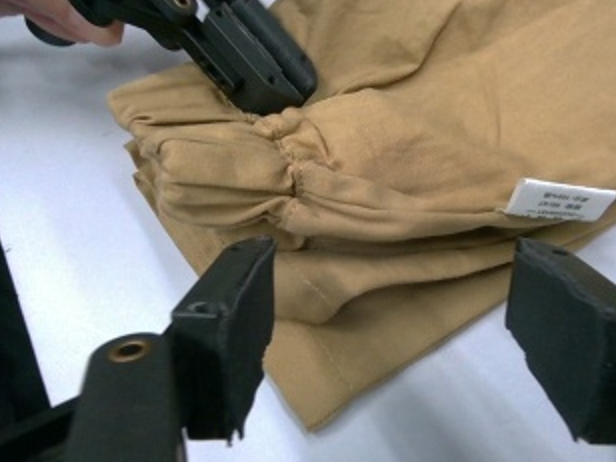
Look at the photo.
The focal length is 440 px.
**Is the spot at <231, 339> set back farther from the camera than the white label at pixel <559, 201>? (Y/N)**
N.

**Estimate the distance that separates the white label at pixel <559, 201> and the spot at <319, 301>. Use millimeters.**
Approx. 63 millimeters.

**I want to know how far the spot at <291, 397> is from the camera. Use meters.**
Approx. 0.132 meters.

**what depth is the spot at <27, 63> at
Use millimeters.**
Approx. 284 millimeters.

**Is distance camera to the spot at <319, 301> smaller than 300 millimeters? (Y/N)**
Y.

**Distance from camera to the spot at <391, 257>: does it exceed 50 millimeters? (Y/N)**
Y.

